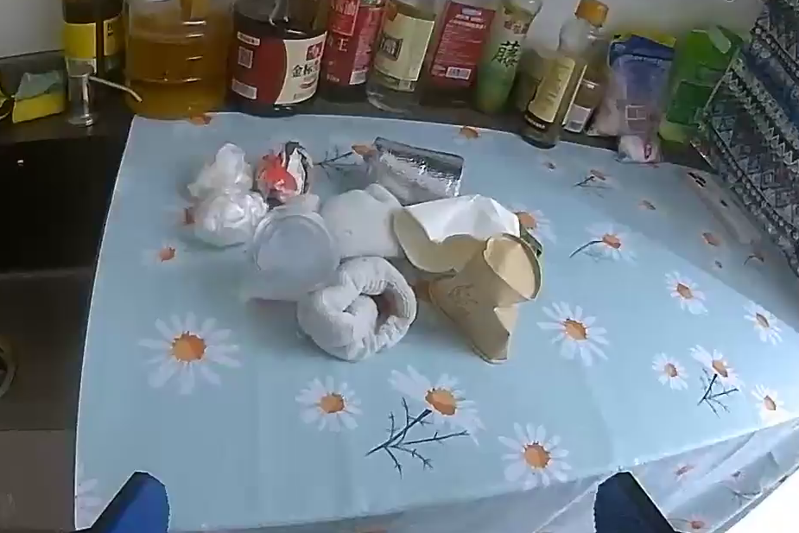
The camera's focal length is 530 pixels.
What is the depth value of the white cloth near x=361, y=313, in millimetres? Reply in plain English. Along the camera's viewing axis, the white cloth near x=361, y=313 is 339 mm out.
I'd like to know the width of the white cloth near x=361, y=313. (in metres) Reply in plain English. Width-wise, the white cloth near x=361, y=313 comes in at 0.07 m.
